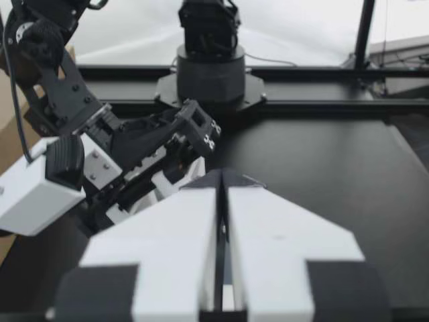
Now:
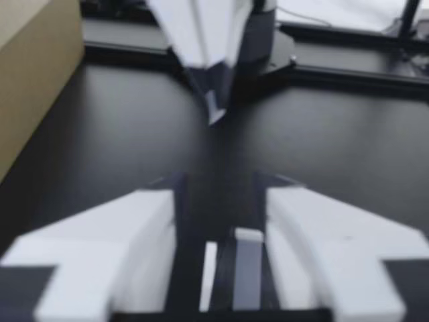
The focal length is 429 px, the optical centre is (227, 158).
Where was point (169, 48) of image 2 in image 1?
[157, 98]
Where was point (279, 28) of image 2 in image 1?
[249, 72]
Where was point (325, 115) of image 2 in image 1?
[297, 139]
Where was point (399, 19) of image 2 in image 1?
[353, 54]
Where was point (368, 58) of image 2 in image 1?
[331, 89]
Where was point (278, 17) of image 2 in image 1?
[247, 63]
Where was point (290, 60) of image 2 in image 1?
[261, 97]
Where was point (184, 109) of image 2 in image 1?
hidden
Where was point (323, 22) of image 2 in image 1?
[289, 63]
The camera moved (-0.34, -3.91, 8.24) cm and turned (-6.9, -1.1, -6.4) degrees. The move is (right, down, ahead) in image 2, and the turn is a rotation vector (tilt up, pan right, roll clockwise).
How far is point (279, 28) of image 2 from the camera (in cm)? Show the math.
In image 1: (249, 72)
Lens distortion: small
Without the rotation = (249, 72) rotated by (6.9, 1.1, 6.4) degrees = (271, 20)
Shift in x = 271 − 279 = -8 px, too small to triangulate
Estimated depth ≈ 77.8 cm
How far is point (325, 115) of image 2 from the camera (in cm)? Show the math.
In image 1: (297, 139)
Lens distortion: small
Without the rotation = (297, 139) rotated by (6.9, 1.1, 6.4) degrees = (311, 95)
Shift in y = 95 − 115 = -20 px
Pixels from centre = 95 − 158 = -63 px
Depth = (focal length × move down − pixels from centre × move ahead) / shift = (429 × (-3.91) − (-63) × 8.24) / (-20) = (-1677.39 − (-519.12)) / (-20) = -1158.27 / (-20) = 57.9 cm
